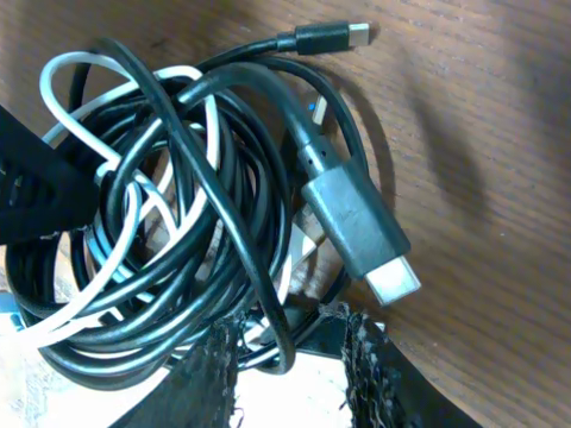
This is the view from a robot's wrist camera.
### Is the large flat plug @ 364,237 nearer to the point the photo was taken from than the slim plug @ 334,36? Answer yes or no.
Yes

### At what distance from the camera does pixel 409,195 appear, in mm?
That's 131 mm.

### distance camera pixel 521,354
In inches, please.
Around 4.7 in.

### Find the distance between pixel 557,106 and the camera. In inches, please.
Depth: 4.9 in.

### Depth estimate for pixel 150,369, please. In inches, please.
It's roughly 4.9 in from the lens.

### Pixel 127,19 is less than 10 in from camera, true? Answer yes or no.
Yes

